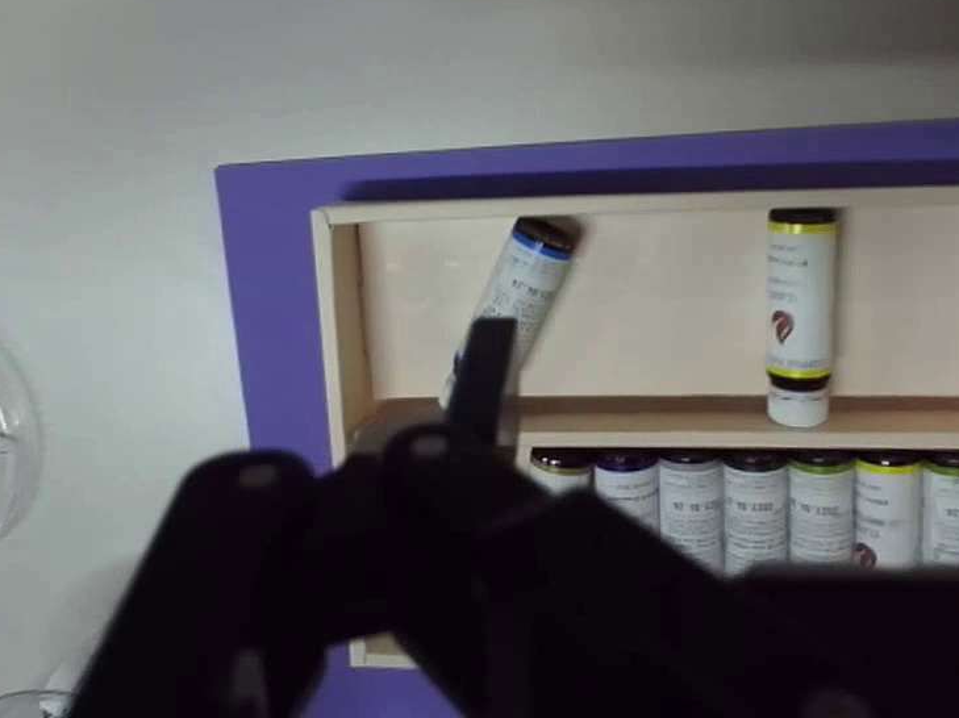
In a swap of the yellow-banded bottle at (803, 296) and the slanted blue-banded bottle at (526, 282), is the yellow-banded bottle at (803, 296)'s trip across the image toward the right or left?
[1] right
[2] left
2
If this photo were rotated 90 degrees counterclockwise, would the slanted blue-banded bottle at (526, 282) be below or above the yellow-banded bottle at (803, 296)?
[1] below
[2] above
1
